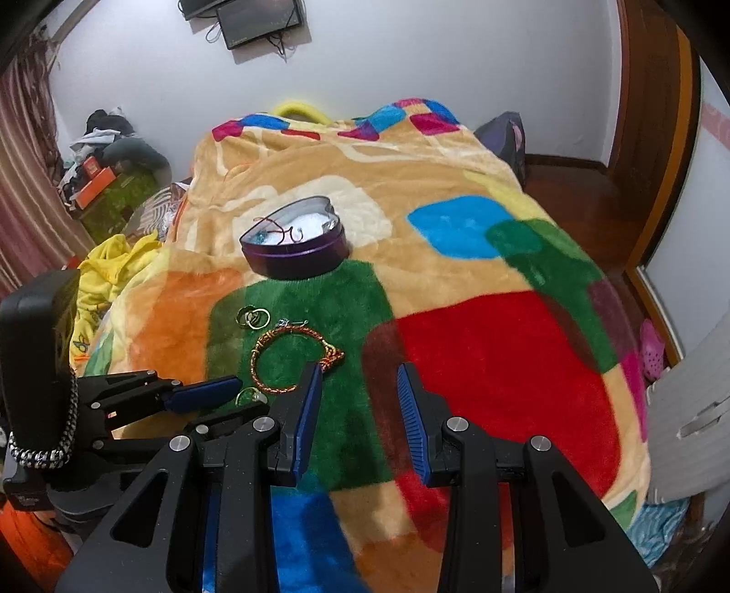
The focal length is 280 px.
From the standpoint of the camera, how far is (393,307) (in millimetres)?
192

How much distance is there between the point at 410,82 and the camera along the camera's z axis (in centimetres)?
111.1

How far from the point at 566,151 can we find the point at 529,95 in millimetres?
504

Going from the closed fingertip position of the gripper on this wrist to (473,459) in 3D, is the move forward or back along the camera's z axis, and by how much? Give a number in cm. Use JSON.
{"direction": "back", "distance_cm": 6.7}

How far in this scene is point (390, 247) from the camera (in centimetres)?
24.0

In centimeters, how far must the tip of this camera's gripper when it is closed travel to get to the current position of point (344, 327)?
7.0

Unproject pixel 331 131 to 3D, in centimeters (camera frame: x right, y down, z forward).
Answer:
(-7.0, -50.8, 73.0)

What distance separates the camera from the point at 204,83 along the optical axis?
40.58 inches

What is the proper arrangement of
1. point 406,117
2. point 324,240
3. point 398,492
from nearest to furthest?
point 398,492 → point 324,240 → point 406,117

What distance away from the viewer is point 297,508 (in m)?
0.119

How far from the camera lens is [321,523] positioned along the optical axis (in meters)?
0.113

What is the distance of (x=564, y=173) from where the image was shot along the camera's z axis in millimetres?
1334

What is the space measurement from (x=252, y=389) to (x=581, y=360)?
0.722 feet

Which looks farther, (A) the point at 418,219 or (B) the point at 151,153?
(B) the point at 151,153

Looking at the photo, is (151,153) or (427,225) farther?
(151,153)

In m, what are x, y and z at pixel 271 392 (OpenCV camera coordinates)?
(-0.054, 0.058, 0.169)

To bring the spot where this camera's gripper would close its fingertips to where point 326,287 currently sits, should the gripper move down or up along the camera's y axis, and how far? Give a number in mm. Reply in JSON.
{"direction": "up", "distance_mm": 48}

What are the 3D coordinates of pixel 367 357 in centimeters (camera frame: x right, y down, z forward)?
(0.8, 3.5, 17.6)

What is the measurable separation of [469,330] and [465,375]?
0.030 metres

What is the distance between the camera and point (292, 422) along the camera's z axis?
0.246 feet

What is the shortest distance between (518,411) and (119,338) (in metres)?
0.361

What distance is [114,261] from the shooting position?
21.14 inches

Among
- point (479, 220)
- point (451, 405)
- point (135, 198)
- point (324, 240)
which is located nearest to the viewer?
point (451, 405)

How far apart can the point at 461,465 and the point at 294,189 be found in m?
0.366

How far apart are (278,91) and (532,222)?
1.489 m

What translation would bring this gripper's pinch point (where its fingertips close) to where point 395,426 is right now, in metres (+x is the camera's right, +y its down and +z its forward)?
(0.021, 0.032, 0.014)

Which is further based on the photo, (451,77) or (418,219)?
(451,77)
